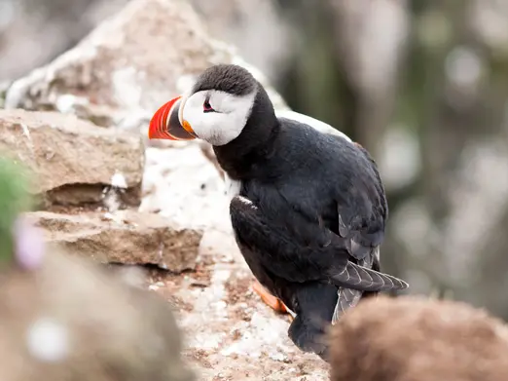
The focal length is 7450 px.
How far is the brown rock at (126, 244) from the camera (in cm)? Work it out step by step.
Edge pixels: (28, 216), (201, 240)
Physical size ≈ 14.1 cm
Size in pixels = √((201 - 28)² + (240 - 216)²) = 175 px
Distance = focal length · physical size / size in pixels = 7450 · 14.1 / 175 = 600.3 cm
